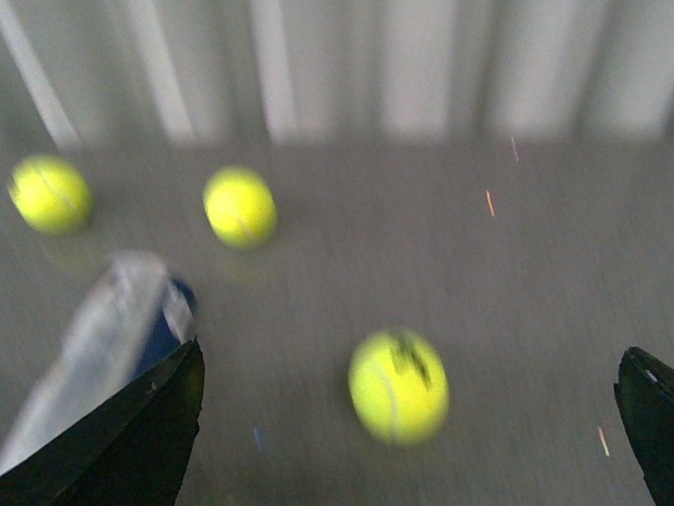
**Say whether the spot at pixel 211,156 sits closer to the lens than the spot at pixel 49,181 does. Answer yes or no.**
no

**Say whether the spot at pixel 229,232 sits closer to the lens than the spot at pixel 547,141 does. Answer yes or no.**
yes

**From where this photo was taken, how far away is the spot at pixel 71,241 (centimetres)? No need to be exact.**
52 centimetres

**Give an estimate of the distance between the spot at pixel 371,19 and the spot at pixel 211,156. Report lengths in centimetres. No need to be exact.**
26 centimetres

